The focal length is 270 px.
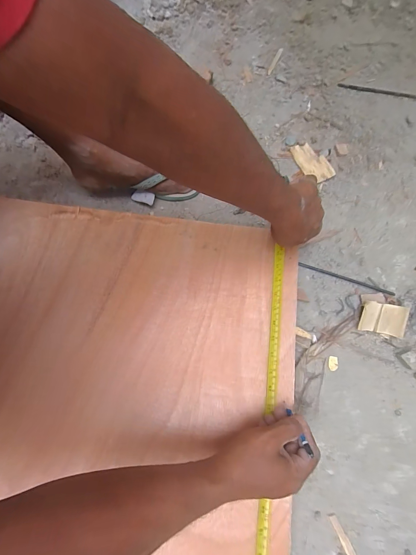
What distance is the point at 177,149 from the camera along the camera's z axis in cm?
23.3

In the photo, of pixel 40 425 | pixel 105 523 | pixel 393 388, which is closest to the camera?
pixel 105 523

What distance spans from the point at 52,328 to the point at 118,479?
0.282 m

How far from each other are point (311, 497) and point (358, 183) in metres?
0.576

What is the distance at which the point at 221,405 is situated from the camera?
16.63 inches

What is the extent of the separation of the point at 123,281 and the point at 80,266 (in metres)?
0.085

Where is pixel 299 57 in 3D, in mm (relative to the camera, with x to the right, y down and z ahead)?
(229, -553, 668)

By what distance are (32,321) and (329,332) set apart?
52.2 centimetres

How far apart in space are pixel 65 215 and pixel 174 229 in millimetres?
218

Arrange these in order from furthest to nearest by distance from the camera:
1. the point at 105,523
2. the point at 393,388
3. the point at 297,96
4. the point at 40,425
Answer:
the point at 297,96
the point at 393,388
the point at 40,425
the point at 105,523

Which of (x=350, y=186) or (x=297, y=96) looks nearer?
(x=350, y=186)

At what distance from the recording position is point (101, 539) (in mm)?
228

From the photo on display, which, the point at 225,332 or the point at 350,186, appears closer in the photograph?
the point at 225,332

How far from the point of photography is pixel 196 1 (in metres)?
0.737

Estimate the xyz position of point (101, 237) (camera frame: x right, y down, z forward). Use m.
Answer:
(-0.202, -0.077, 0.506)

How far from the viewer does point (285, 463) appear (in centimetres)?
32.8

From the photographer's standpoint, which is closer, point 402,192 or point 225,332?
point 225,332

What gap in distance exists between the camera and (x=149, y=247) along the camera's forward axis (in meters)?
0.501

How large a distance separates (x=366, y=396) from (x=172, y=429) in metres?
0.322

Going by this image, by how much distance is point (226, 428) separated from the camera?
414 mm

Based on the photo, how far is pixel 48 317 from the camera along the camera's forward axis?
469 millimetres

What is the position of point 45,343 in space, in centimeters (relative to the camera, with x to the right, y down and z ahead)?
(-27.6, 11.2, 45.6)

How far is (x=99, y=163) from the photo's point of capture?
0.478m
